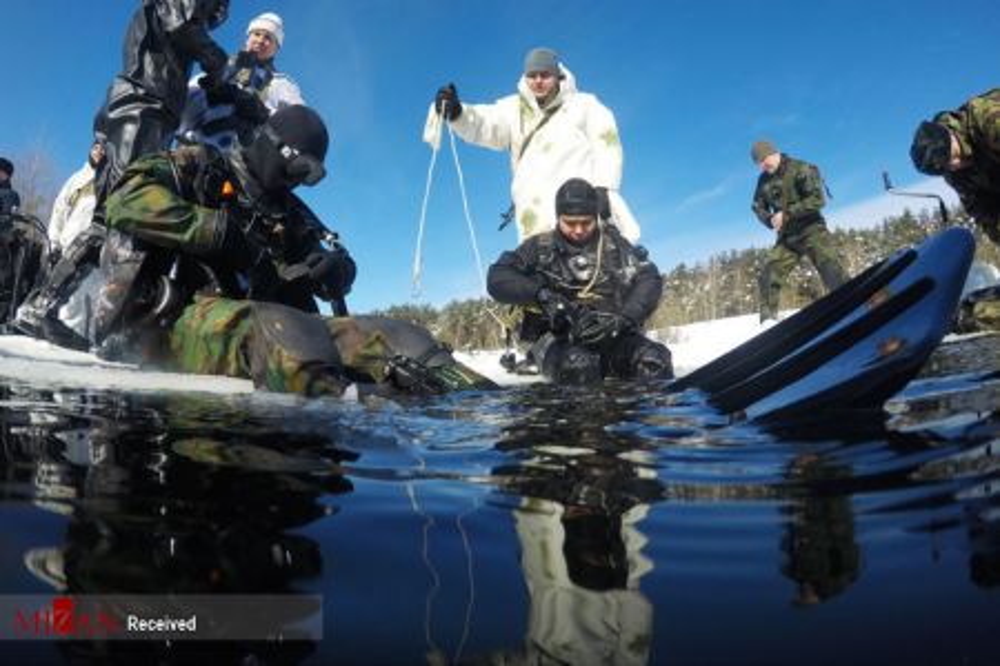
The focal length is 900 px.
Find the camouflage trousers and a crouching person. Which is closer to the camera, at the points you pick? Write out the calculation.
Camouflage trousers: pixel (312, 349), depth ≈ 201.0 cm
Crouching person: pixel (250, 276), depth ≈ 238.9 cm
Compare the depths: 201.0 < 238.9
Answer: camouflage trousers
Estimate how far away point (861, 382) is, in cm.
141.6
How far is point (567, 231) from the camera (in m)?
3.178
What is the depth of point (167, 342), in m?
2.339
